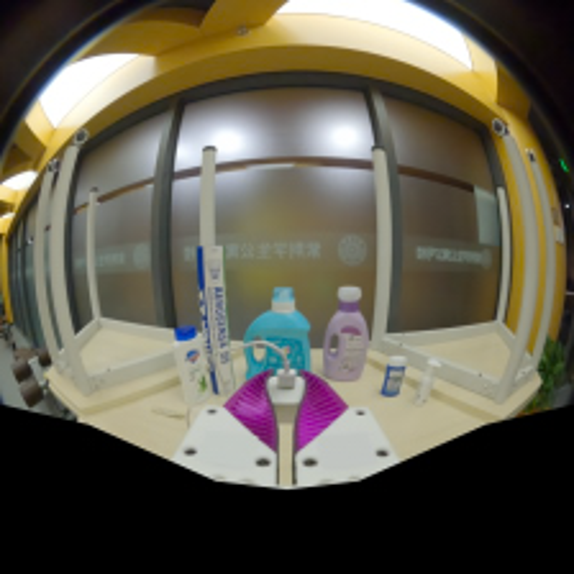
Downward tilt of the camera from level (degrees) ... 13 degrees
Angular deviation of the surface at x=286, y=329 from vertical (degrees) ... 13 degrees
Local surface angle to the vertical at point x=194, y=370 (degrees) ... 2 degrees
